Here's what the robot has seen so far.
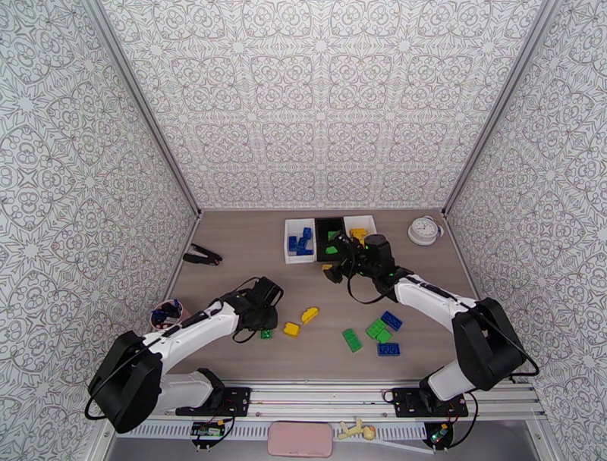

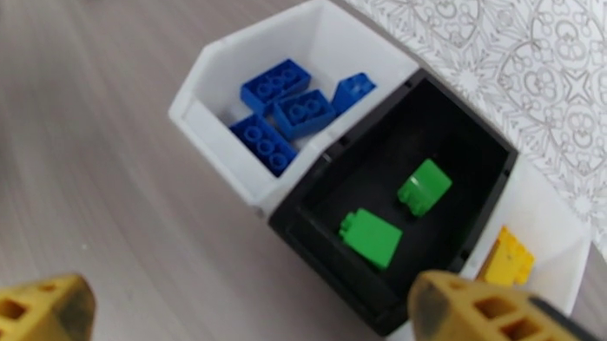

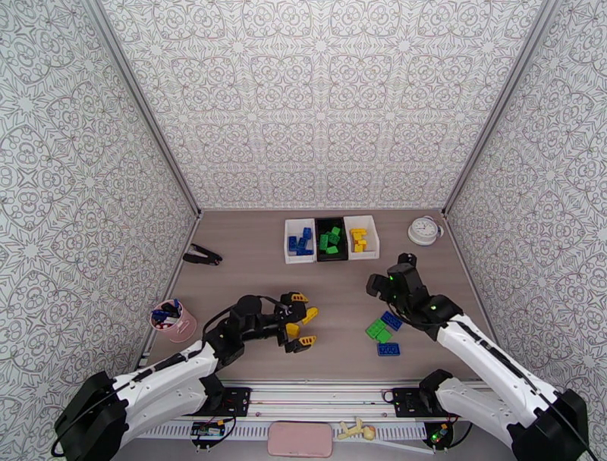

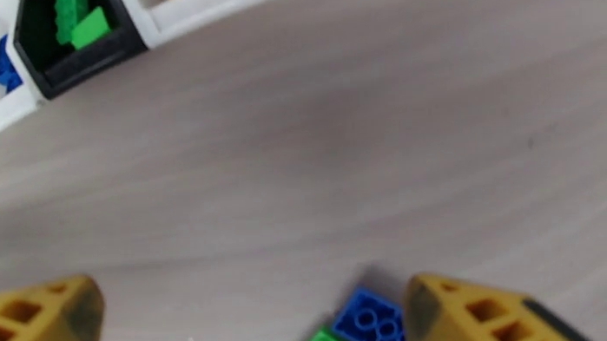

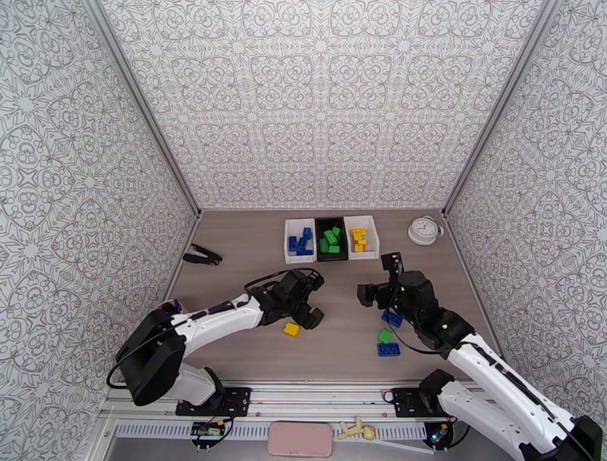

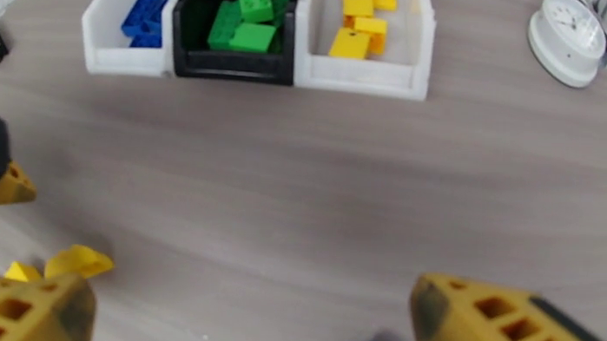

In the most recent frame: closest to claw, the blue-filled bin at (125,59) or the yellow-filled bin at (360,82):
yellow-filled bin
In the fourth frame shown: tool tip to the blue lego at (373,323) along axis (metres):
0.05
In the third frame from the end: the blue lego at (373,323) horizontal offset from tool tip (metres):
0.07 right
